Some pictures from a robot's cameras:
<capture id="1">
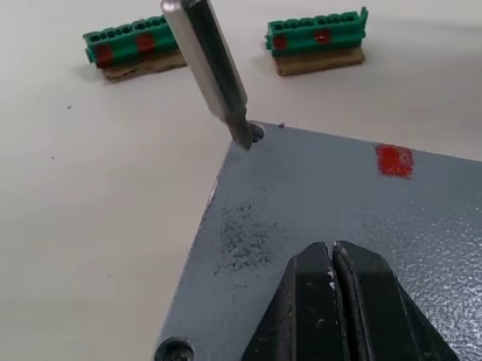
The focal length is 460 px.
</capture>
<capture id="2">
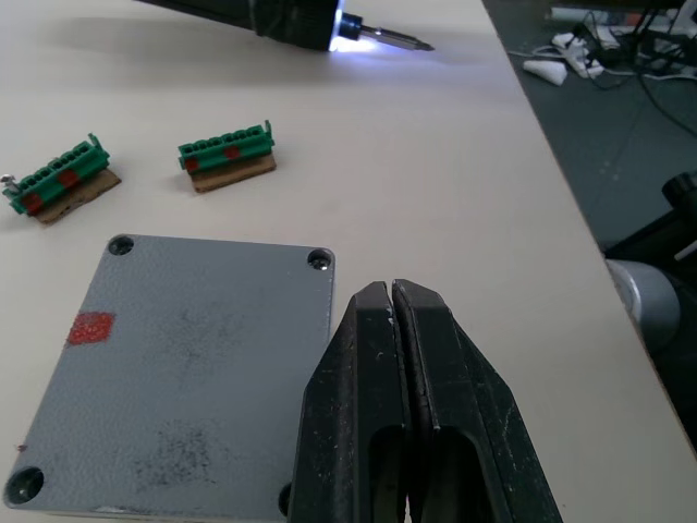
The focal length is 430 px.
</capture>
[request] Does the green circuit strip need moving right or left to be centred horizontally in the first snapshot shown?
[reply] Left.
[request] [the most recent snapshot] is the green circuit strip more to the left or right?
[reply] Left.
